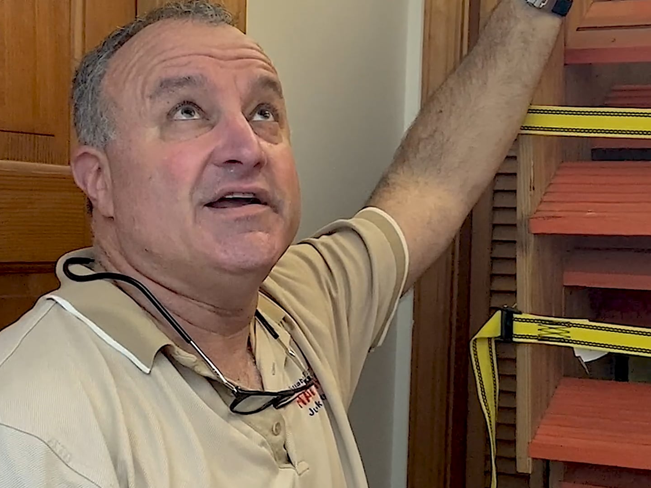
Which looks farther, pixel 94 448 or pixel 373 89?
pixel 373 89

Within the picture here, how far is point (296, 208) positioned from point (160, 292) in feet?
0.53

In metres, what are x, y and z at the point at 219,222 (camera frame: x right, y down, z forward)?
(-0.10, -0.02, 0.79)

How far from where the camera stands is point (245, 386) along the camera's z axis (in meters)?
0.86

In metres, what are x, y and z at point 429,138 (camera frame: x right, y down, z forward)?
(0.13, -0.14, 1.12)

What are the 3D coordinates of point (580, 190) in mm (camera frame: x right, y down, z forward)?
(269, -56, 916)

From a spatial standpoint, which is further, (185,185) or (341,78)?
(341,78)

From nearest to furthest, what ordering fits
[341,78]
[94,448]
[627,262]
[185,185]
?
[94,448] < [185,185] < [627,262] < [341,78]

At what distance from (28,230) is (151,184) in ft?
0.86

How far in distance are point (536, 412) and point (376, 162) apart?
725 mm

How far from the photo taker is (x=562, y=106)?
0.94 metres

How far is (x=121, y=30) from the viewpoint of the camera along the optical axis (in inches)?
33.6

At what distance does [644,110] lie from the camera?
0.88 meters

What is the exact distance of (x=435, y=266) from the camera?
1518mm

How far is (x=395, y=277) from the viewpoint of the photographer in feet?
3.52

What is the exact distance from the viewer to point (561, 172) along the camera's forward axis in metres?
0.95

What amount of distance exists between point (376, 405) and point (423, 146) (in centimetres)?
57

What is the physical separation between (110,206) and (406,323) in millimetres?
852

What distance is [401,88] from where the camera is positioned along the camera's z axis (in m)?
1.57

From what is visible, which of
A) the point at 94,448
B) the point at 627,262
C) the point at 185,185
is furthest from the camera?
the point at 627,262

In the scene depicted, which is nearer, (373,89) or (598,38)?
(598,38)

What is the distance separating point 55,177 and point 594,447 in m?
0.67

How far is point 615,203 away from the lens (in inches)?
35.2
